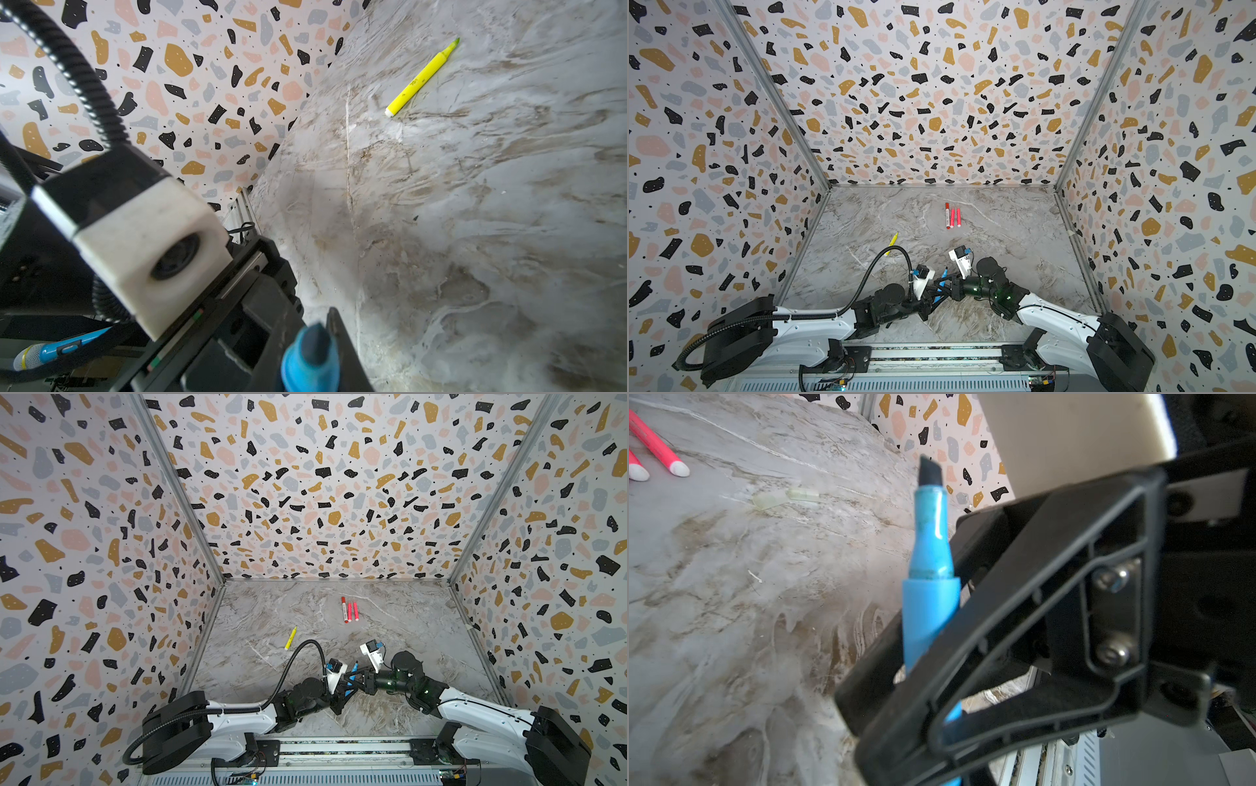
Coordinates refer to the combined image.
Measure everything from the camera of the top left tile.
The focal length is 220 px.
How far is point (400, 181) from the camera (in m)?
0.280
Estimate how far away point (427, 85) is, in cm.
31.3
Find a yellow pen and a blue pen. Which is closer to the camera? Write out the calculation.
Yellow pen: pixel (420, 79), depth ≈ 31.1 cm
Blue pen: pixel (311, 366), depth ≈ 6.4 cm
Compare the depths: 6.4 < 31.1
Answer: blue pen
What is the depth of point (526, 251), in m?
0.169
